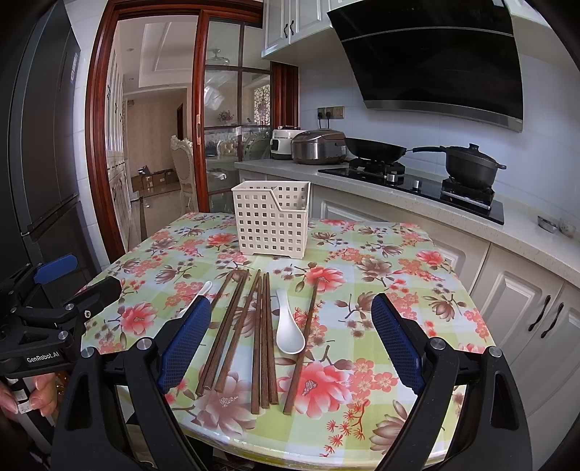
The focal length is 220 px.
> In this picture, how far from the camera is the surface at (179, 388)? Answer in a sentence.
In this image, the depth of the surface at (179, 388) is roughly 19.7 centimetres.
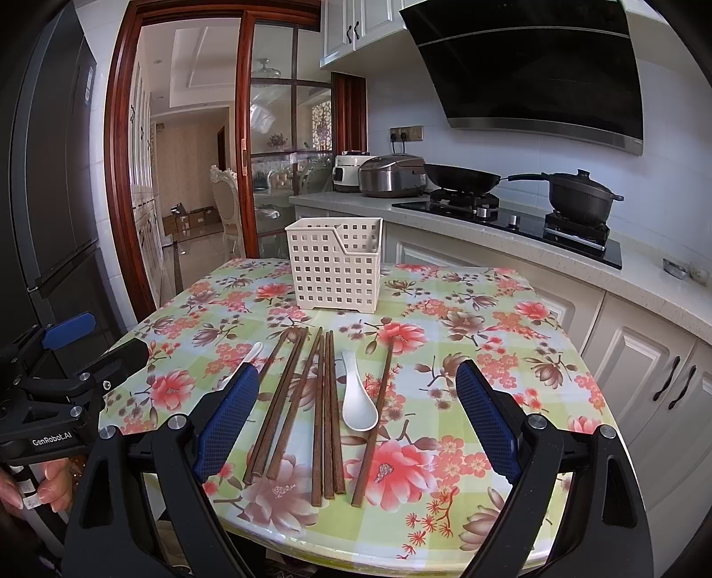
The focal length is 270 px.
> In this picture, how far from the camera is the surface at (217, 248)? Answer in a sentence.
In this image, the depth of the surface at (217, 248) is roughly 354.2 centimetres.
